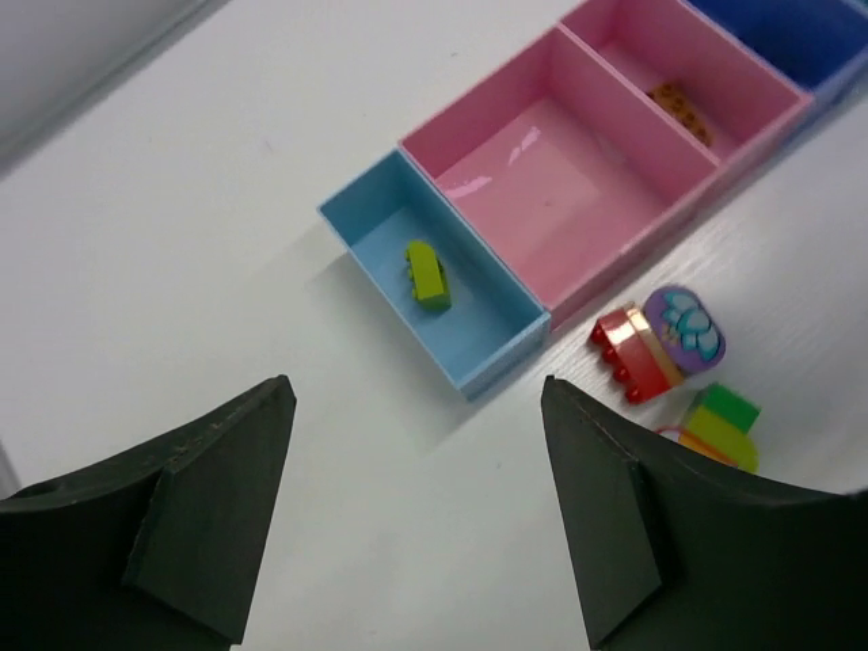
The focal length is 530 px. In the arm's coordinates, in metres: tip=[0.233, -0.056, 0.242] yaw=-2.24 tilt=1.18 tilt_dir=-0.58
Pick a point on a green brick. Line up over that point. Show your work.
Green brick: pixel (719, 399)
Where the gripper would land: (498, 452)
Error right in the picture: about 0.144 m
Error up in the picture: about 0.027 m
Picture right, in the arm's axes = (cos(yaw), sin(yaw)) = (cos(-2.24), sin(-2.24)) = (-0.620, -0.784)
Picture up, in the arm's axes = (-sin(yaw), cos(yaw)) = (0.784, -0.620)
Move = error right * picture right + error up * picture up = 0.144 * (-0.620, -0.784) + 0.027 * (0.784, -0.620) = (-0.068, -0.130) m
Target = tip + move = (0.233, -0.056) + (-0.068, -0.130) = (0.165, -0.186) m
Distance to move = sqrt((-0.068)^2 + (-0.130)^2) = 0.147 m
Lined up to begin with (within 0.02 m)? 0.147 >= 0.02, so no
